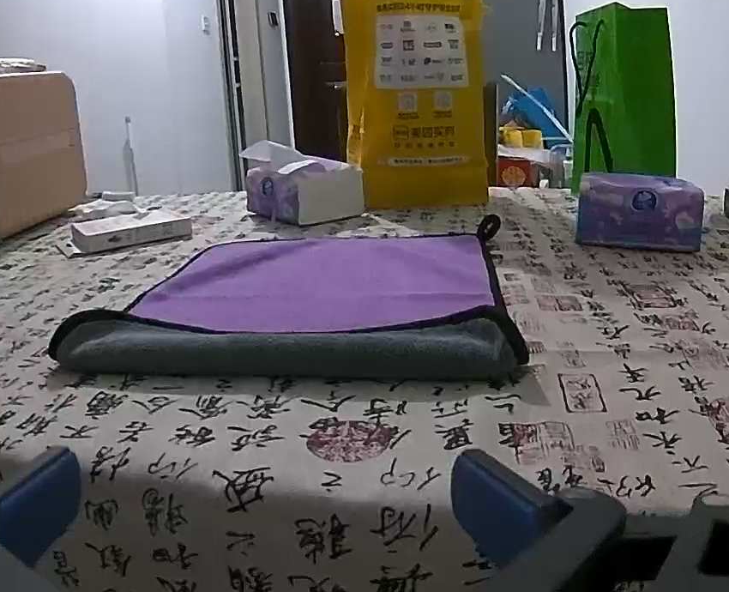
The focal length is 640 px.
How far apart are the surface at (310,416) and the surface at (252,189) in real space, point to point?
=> About 0.542 metres.
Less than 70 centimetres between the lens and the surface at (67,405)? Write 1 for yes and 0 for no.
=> 1
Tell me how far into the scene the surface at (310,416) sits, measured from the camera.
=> About 0.321 metres.
